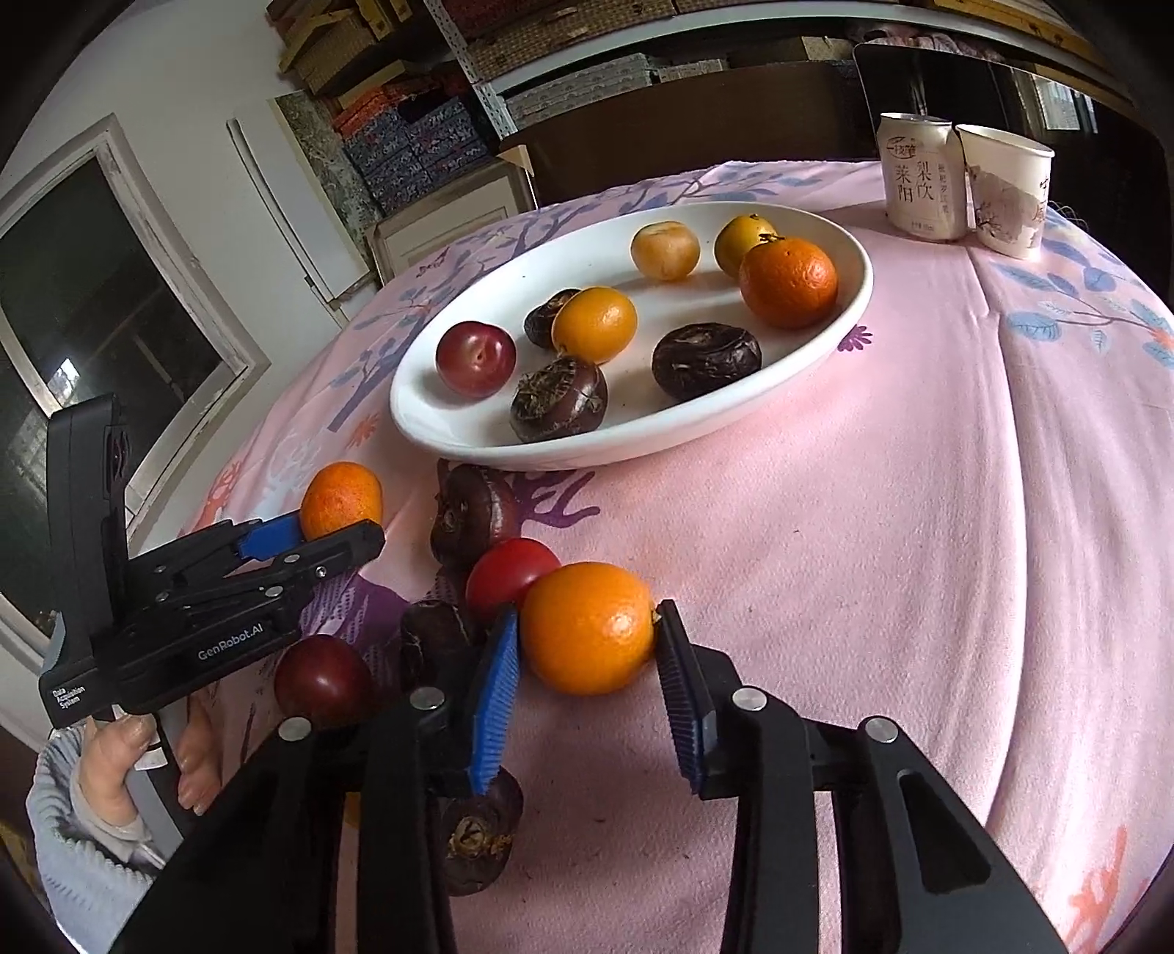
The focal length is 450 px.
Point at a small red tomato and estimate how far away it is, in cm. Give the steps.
Location: (503, 574)
Edges: (468, 606), (541, 543)
Apparent span = √((541 − 468)² + (606 − 543)²) = 96 px
Actual span ≈ 3.0 cm
Depth = focal length × actual span ÷ apparent span = 450 × 3.0 ÷ 96 = 14.1 cm
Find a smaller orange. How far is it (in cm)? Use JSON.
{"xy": [344, 494], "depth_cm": 18.7}
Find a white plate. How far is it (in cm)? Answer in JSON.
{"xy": [642, 422], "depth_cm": 12.8}
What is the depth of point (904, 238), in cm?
21.5
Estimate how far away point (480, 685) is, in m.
0.082
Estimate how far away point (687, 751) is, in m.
0.073
